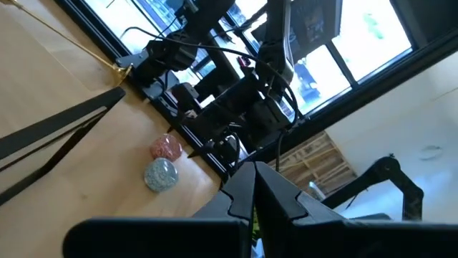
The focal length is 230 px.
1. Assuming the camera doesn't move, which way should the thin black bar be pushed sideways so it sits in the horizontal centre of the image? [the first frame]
Right
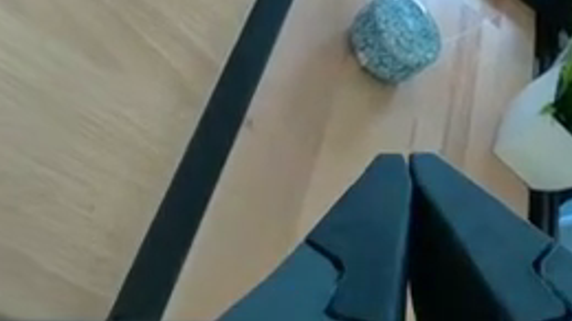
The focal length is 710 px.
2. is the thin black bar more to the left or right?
Left
